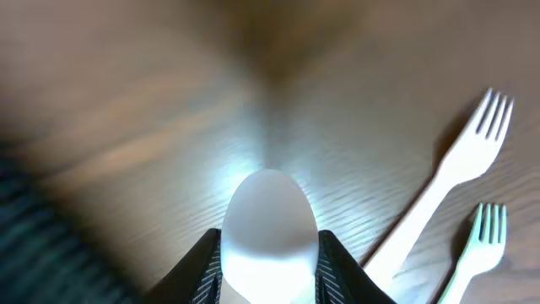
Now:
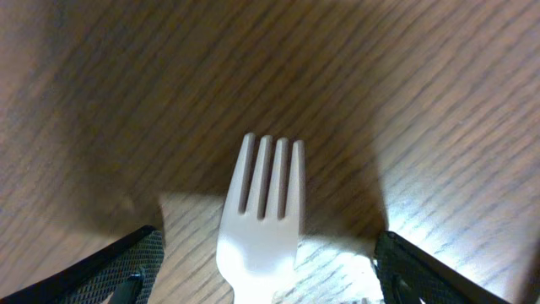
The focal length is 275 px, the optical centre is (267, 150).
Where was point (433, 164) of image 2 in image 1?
out of view
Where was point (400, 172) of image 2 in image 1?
out of view
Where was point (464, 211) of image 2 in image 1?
out of view
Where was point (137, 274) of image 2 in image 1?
on the gripper
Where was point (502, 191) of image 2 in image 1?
out of view
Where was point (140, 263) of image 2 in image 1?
on the gripper
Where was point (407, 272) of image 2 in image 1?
on the gripper
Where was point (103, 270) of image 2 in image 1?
on the gripper
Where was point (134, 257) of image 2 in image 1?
on the gripper
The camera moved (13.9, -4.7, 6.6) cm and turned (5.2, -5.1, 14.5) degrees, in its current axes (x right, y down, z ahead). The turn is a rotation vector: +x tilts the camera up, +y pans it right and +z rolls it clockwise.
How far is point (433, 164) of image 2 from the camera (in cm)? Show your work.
Match in image 1: out of view, so can't triangulate
Estimated depth ≈ 8.7 cm
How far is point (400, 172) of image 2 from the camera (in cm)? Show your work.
Match in image 1: out of view, so can't triangulate
Estimated depth ≈ 8.8 cm
